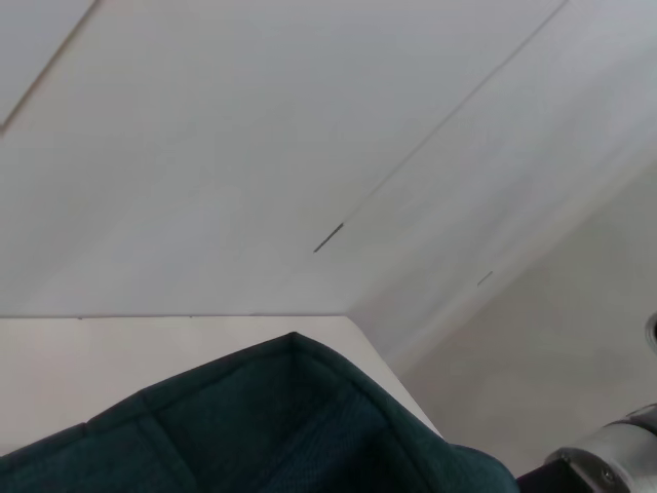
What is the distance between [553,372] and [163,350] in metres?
1.226

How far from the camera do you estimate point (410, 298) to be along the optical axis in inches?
41.36

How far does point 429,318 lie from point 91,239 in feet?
3.174

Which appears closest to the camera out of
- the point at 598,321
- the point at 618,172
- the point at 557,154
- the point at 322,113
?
the point at 322,113

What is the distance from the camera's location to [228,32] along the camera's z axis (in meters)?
0.339

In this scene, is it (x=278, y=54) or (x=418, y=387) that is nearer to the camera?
(x=278, y=54)

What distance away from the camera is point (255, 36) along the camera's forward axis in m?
0.352

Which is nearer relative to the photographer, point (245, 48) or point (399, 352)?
point (245, 48)

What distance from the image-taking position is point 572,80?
698 mm

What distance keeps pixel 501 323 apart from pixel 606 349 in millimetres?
243

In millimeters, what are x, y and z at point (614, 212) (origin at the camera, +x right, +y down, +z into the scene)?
(689, -88, 1487)

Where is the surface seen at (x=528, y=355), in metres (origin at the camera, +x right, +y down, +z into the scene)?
(0.508, 0.262, 1.551)

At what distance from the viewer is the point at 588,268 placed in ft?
4.933

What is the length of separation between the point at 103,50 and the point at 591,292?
142.1cm

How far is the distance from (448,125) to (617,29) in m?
0.229

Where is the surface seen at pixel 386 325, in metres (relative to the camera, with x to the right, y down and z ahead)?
(0.114, 0.134, 1.107)

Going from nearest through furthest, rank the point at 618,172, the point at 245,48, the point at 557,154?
1. the point at 245,48
2. the point at 557,154
3. the point at 618,172

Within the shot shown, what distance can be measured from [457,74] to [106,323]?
35.2 cm

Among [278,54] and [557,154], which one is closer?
[278,54]

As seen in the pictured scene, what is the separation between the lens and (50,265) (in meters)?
0.406

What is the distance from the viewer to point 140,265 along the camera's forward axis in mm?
468

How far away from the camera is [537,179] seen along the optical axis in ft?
3.052

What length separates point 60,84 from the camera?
30.2 cm
